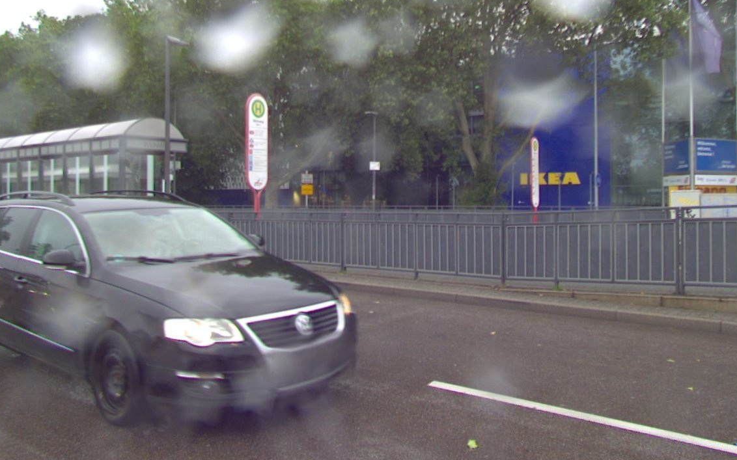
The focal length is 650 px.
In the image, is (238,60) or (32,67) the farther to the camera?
(32,67)

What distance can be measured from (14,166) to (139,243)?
18593mm

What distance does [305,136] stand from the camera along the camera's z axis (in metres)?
42.9

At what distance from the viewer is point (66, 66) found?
50.6 metres

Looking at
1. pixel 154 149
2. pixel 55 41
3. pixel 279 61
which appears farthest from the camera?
pixel 55 41

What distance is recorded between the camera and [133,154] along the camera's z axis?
17484mm

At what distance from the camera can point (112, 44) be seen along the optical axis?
3737cm

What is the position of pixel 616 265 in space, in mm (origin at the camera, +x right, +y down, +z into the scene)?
(2901, 397, 7764)

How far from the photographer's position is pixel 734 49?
120ft

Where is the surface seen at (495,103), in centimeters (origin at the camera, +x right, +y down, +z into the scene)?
(699, -684, 3563)

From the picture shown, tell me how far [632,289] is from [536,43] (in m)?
21.4

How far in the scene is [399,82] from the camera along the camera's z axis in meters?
32.2

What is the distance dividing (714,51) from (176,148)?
24.3 metres

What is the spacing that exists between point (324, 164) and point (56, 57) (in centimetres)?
2565

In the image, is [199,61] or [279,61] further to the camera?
[199,61]

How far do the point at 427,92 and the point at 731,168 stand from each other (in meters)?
14.5

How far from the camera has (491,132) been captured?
35.9 meters

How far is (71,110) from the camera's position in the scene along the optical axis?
57843 mm

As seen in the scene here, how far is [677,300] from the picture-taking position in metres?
7.25

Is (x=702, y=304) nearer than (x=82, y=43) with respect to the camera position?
Yes

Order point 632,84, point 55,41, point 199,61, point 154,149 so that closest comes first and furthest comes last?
1. point 154,149
2. point 632,84
3. point 199,61
4. point 55,41

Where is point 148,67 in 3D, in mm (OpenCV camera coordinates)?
(-13242, -9483, 38065)

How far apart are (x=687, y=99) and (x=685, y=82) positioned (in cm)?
501
